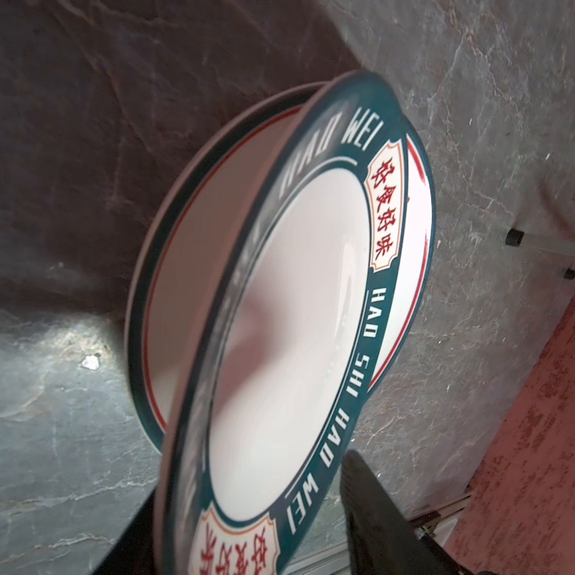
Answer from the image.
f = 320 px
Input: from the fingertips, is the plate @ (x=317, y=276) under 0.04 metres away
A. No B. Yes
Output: A
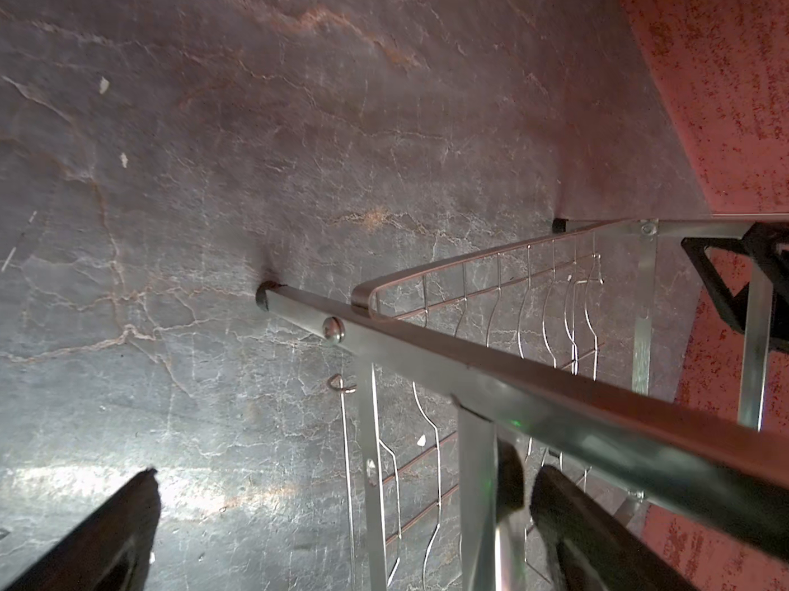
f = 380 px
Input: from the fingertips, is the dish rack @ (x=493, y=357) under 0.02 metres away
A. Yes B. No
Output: B
